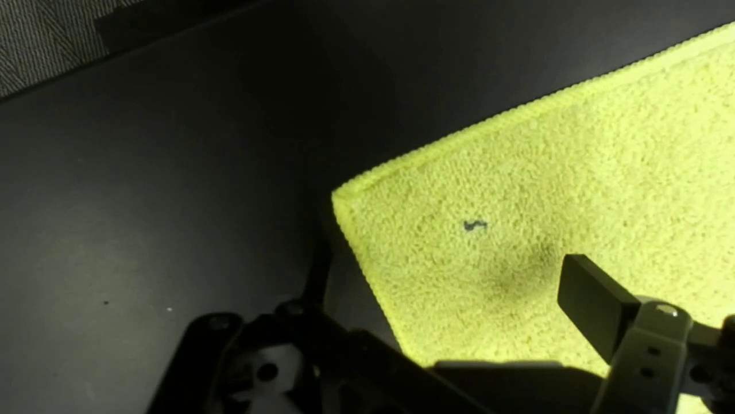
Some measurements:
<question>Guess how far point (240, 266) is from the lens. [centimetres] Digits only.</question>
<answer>15.9</answer>
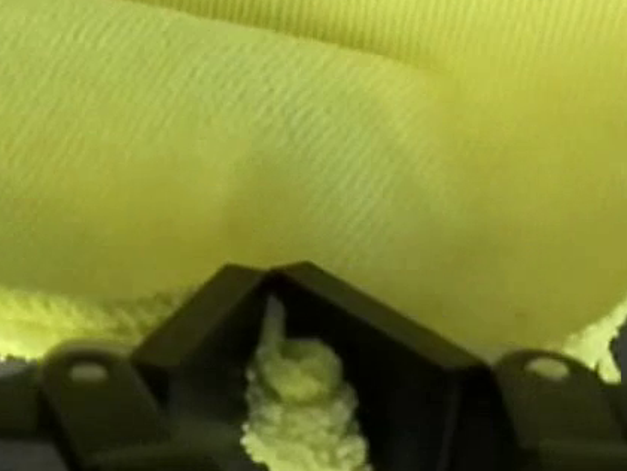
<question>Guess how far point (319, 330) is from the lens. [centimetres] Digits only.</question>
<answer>16.3</answer>
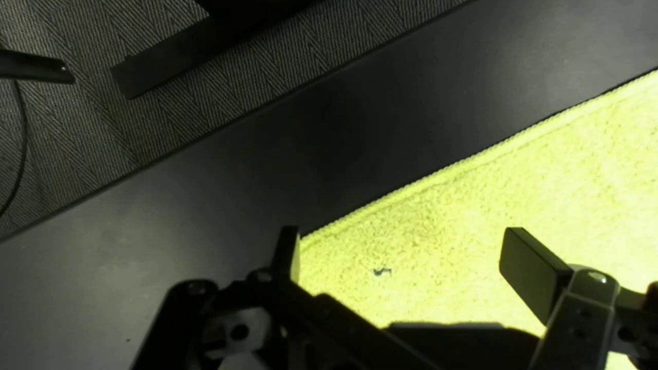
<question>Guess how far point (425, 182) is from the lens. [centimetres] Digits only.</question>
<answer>18.5</answer>
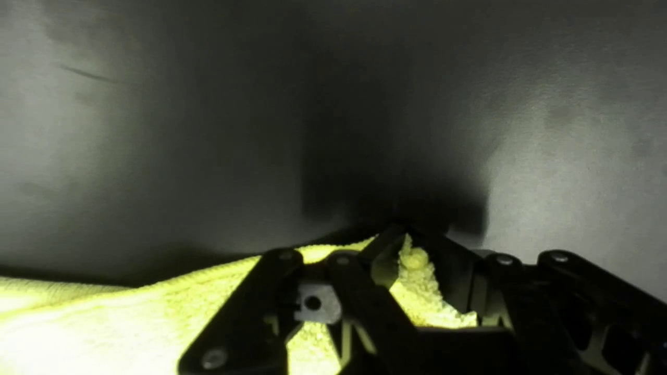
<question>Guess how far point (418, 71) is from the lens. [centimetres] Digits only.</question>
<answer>14.8</answer>
